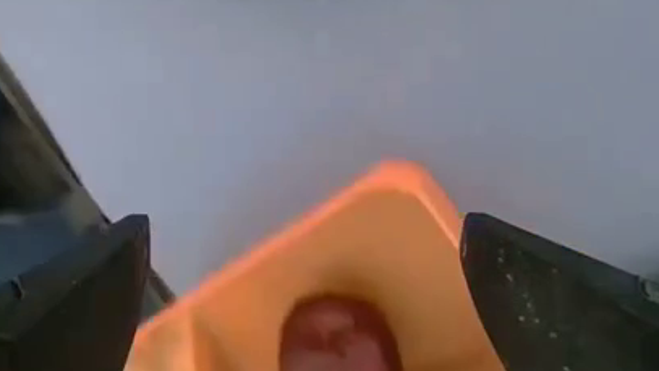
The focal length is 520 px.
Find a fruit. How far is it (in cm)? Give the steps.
Position in the image: (340, 355)
Opposite edges: (279, 362), (400, 362)
Apparent size = 400 - 279 = 121 px
True size ≈ 6.0 cm
Depth = focal length * true size / apparent size = 520 * 6.0 / 121 = 25.8 cm
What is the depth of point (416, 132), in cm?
26.0
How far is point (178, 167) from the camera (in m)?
0.315
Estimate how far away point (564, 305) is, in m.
0.075
